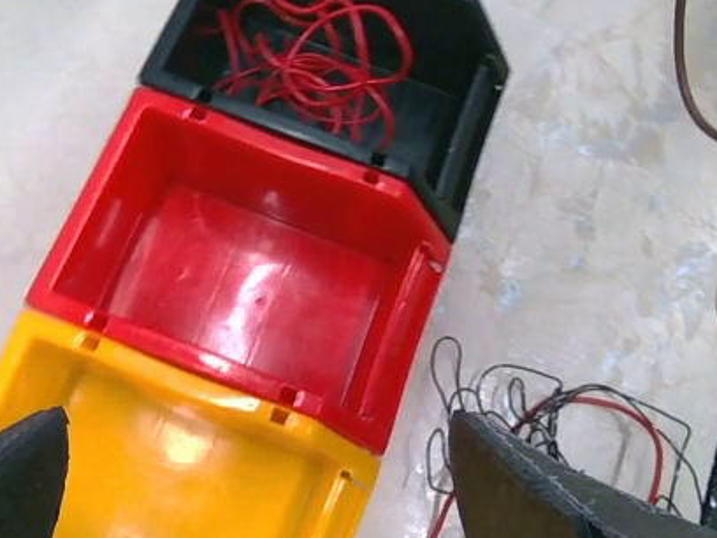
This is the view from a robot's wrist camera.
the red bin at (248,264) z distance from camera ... 39.0 cm.
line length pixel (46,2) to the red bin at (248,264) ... 21.6 cm.
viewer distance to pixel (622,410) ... 39.8 cm.
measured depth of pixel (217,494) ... 34.6 cm.
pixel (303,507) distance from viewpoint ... 35.1 cm.
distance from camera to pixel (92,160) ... 39.6 cm.
